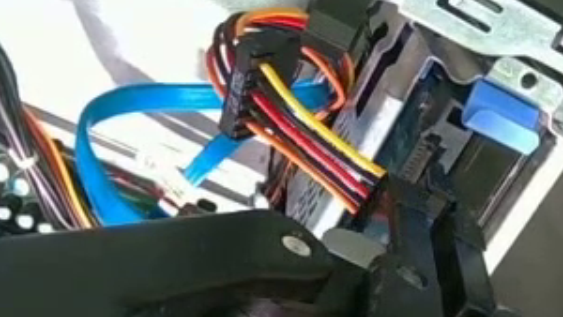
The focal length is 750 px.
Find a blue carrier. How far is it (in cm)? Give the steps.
Location: (496, 113)
Endpoints: (465, 99), (537, 132)
Span in pixels = √((537 - 465)² + (132 - 99)²) = 79 px
Actual span ≈ 1.7 cm
Depth = focal length · actual span / span in pixels = 750 · 1.7 / 79 = 16.1 cm
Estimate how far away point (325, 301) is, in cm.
11.9
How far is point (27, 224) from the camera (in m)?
0.309
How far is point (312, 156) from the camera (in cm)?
16.3
